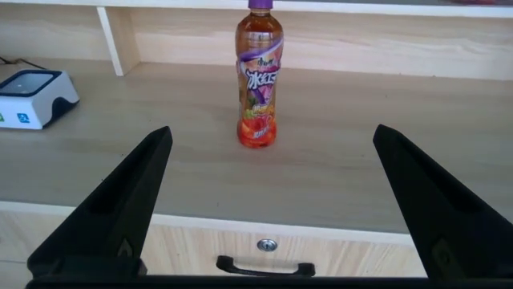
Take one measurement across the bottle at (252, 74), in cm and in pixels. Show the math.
Actual size ≈ 5.2 cm
Endpoints: (237, 74), (277, 74)
Size in the image = 277 − 237 = 40 px
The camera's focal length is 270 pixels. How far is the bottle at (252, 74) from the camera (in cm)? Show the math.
Distance = focal length × actual size / size in the image = 270 × 5.2 / 40 = 35.1 cm
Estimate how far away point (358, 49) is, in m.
0.603
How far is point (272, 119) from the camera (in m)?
0.396
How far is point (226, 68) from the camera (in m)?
0.656
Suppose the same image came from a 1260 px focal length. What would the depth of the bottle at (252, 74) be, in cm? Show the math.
Distance = focal length × actual size / size in the image = 1260 × 5.2 / 40 = 163.8 cm
